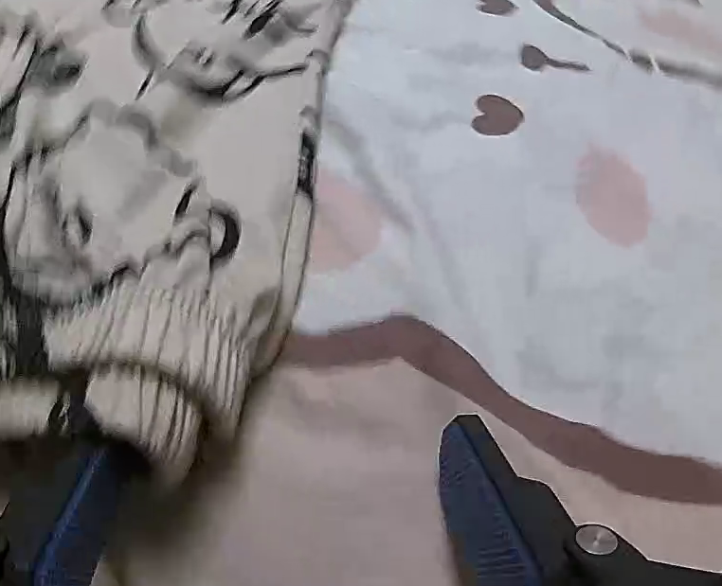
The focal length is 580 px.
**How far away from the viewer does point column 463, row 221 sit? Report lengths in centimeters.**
17.0

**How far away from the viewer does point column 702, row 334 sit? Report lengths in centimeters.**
14.4

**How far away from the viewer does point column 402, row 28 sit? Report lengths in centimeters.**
23.8

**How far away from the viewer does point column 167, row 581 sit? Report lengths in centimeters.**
10.9

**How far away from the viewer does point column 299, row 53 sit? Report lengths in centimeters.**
20.4

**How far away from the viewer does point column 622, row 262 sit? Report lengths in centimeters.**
16.0

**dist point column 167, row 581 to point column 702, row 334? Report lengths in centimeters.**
14.9

